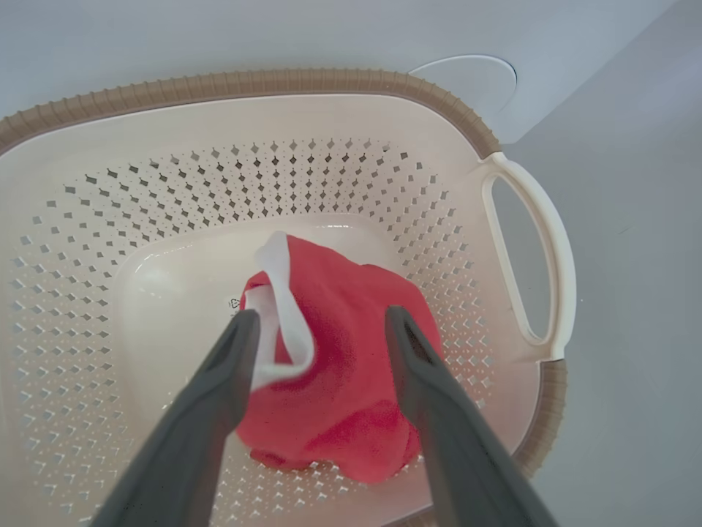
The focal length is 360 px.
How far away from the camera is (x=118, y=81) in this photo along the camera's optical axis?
0.202 meters

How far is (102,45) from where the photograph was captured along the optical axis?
0.179m

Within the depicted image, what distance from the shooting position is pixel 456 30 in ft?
0.729

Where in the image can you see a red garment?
[349, 396]

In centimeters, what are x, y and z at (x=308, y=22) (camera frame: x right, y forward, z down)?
(-2.3, 19.5, -13.1)

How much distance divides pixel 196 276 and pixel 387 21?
228 mm

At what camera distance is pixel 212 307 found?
0.960 feet

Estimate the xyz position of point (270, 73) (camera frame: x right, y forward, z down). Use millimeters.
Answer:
(-47, 208, -110)

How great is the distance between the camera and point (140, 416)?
0.257m

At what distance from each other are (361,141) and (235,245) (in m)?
0.141

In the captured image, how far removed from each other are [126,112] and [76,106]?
24 mm

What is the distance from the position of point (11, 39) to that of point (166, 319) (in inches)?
7.87

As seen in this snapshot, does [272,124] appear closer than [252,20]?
No

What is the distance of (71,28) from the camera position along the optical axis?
166mm

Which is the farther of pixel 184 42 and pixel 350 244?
pixel 350 244

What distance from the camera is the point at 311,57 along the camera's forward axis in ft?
0.721

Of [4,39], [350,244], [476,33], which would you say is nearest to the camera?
[4,39]

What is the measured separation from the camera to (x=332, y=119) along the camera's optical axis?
22.4cm
